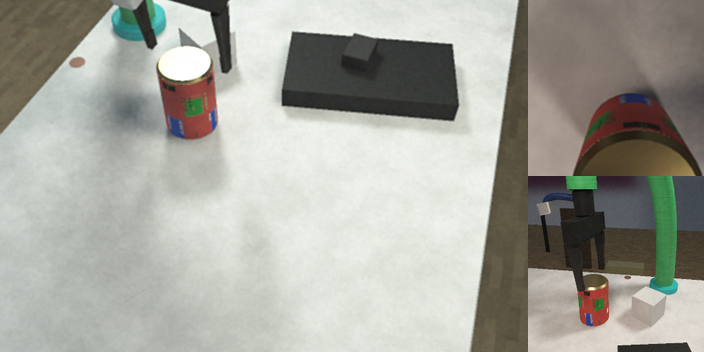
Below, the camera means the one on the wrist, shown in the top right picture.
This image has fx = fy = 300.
extra camera distance the spot at column 636, row 38 compared to the spot at column 652, row 161:
10 centimeters
the spot at column 690, row 75 distance to camera:
26 centimeters
Distance (the spot at column 652, row 161, the spot at column 550, row 6):
16 centimeters
